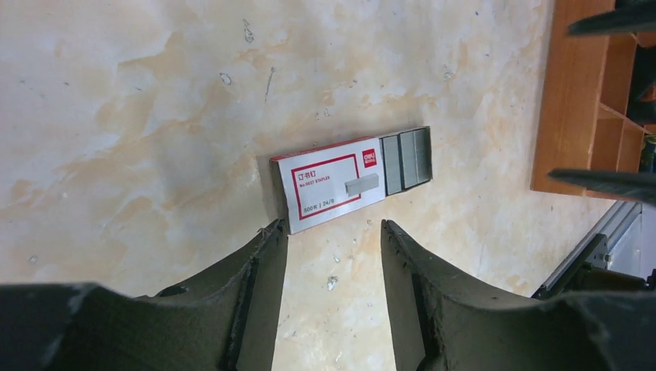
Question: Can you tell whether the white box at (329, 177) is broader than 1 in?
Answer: yep

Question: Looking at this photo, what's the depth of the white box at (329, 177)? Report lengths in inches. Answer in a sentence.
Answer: The white box at (329, 177) lies at roughly 7.0 in from the camera.

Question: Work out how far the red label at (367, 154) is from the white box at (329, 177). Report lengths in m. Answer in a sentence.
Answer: Measured point to point, the red label at (367, 154) and the white box at (329, 177) are 0.030 m apart.

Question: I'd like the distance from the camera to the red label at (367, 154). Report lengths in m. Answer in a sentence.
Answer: Relative to the camera, the red label at (367, 154) sits at a depth of 0.194 m.

